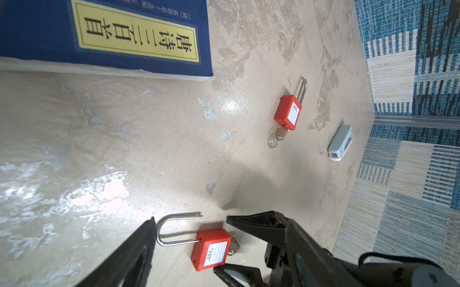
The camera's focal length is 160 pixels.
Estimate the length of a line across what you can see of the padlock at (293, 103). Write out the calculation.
Real size ≈ 3.9 cm
Endpoints: (281, 99), (301, 106)
Size in the image = √((301 - 281)² + (106 - 99)²) = 21 px
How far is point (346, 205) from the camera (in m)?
0.673
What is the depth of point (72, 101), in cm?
12.3
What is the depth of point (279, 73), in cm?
26.8
